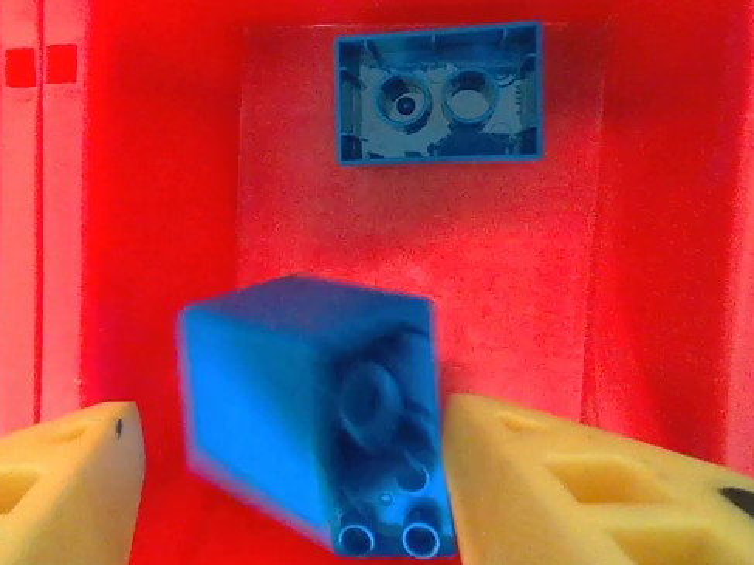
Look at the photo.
How wide is the upturned blue brick, so I know how far to open the claw?
(A) 8 millimeters
(B) 16 millimeters
(C) 58 millimeters
(D) 30 millimeters
D
For this image, determine the depth of the upturned blue brick.
(A) 144 millimeters
(B) 95 millimeters
(C) 331 millimeters
(D) 218 millimeters
A
Give an estimate of the overall length of the upturned blue brick.
(A) 28 millimeters
(B) 10 millimeters
(C) 17 millimeters
(D) 46 millimeters
D
